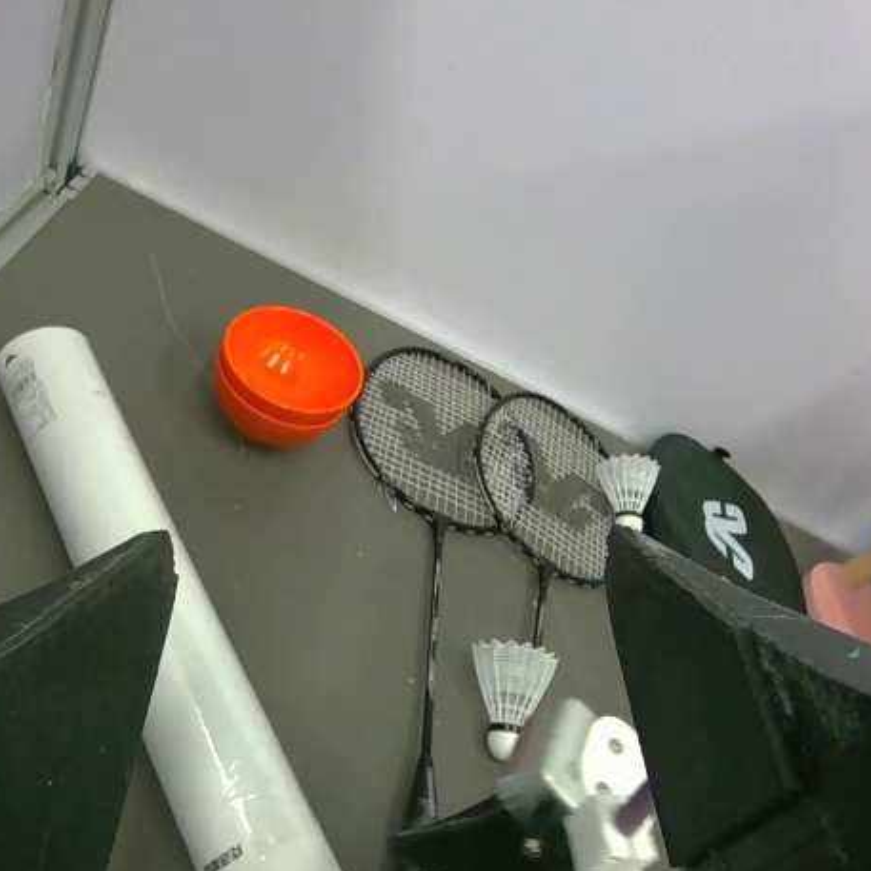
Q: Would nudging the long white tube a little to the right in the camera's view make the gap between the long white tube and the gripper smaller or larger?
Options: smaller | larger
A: smaller
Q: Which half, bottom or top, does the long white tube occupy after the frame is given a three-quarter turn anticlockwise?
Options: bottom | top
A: top
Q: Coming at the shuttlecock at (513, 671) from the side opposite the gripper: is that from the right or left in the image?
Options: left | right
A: right
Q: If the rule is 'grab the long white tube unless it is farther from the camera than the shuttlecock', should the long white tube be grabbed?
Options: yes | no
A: yes
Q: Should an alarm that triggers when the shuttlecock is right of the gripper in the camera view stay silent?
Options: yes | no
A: no
